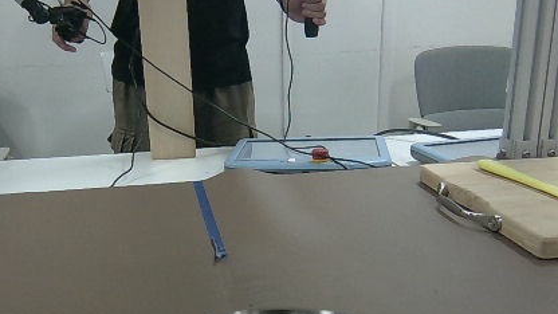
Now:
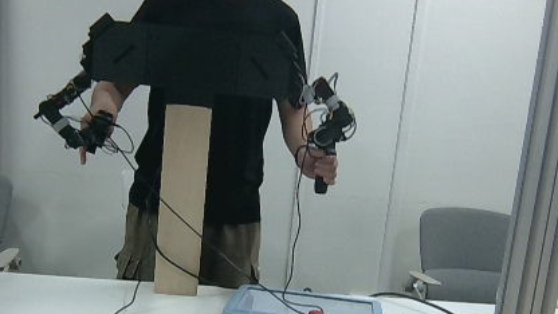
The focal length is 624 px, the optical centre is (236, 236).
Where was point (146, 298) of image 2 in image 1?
[145, 165]
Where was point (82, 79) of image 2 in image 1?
out of view
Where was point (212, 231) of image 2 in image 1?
[204, 96]
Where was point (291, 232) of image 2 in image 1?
[284, 97]
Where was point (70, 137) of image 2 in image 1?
[34, 10]
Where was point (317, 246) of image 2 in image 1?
[312, 108]
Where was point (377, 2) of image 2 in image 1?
out of view
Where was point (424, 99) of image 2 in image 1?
out of view
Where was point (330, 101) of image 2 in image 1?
out of view
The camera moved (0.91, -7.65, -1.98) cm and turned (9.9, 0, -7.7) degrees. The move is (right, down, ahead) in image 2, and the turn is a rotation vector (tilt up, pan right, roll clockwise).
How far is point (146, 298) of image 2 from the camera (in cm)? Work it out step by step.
Match in image 1: (145, 165)
Lens distortion: small
With the camera's turn undone = (145, 165) rotated by (-9.9, 0, 7.7) degrees = (149, 261)
Parallax in y = 261 - 298 = -37 px
Pixels from centre = 261 - 236 = 25 px
Depth = (focal length * move down - pixels from centre * move ahead) / parallax = (624 * (-7.65) - 25 * (-1.98)) / (-37) = (-4773.6 - (-49.5)) / (-37) = -4724.1 / (-37) = 127.7 cm
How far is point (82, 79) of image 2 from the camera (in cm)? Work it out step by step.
Match in image 1: out of view, so can't triangulate
Estimated depth ~ 135.5 cm
